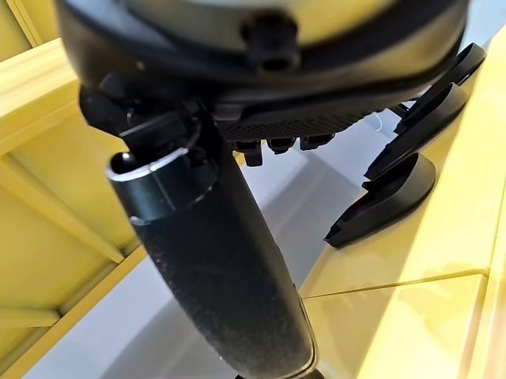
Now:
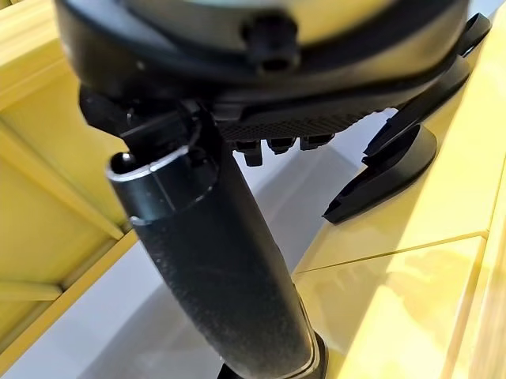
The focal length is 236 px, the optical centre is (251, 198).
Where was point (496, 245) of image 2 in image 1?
[496, 284]
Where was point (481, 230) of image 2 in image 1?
[482, 267]
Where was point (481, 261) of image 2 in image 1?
[482, 301]
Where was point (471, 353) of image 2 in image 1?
out of view
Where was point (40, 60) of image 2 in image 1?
[49, 102]
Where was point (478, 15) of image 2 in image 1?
[472, 45]
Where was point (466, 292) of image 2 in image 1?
[468, 334]
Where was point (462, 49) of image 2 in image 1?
[458, 78]
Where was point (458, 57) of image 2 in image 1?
[454, 85]
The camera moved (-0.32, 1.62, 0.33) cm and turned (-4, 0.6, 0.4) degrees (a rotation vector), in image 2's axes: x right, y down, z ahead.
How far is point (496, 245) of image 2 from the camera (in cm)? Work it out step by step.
Same point in image 1: (496, 284)
Lens distortion: too large to triangulate
Estimated depth: about 18.7 cm
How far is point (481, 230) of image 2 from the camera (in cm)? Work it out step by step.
Same point in image 1: (482, 267)
Lens distortion: small
With the camera's turn undone = (482, 267) rotated by (4, -0.6, -0.4) degrees = (474, 247)
Disparity in y = 247 - 230 = 17 px
Pixels from centre = 247 - 198 = 49 px
Depth = (focal length * move down - pixels from centre * move ahead) / disparity = (236 * 1.62 - 49 * 0.33) / 17 = (382.32 - 16.17) / 17 = 366.15 / 17 = 21.5 cm
